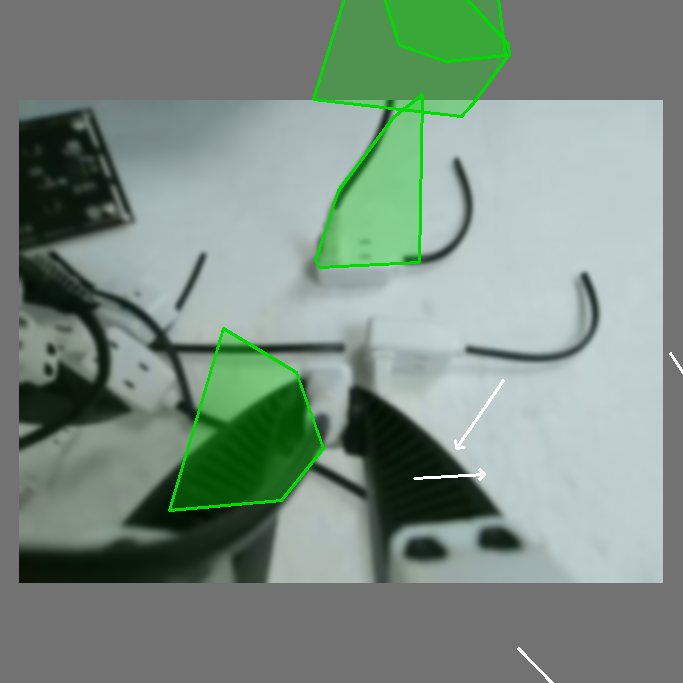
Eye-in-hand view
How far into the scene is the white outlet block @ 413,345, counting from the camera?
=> 25.6 cm
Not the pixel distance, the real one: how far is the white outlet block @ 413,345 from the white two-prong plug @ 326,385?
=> 13.0 cm
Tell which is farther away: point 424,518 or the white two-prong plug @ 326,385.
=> The white two-prong plug @ 326,385
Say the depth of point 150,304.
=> 27.8 cm
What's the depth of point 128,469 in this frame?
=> 24.9 cm
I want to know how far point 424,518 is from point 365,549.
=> 15.6 cm
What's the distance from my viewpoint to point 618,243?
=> 31.9 cm
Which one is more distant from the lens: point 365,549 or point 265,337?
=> Point 265,337
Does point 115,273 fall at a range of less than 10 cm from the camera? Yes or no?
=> No
